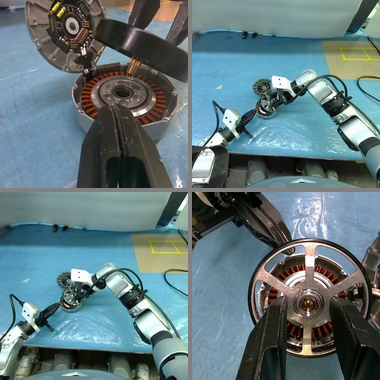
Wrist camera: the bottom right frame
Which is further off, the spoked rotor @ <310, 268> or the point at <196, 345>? The point at <196, 345>
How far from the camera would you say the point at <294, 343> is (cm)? 10.9 cm
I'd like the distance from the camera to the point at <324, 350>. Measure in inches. 4.2 in
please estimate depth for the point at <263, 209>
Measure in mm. 145 mm
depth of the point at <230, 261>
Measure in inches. 8.1 in
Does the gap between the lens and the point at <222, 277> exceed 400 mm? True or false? False
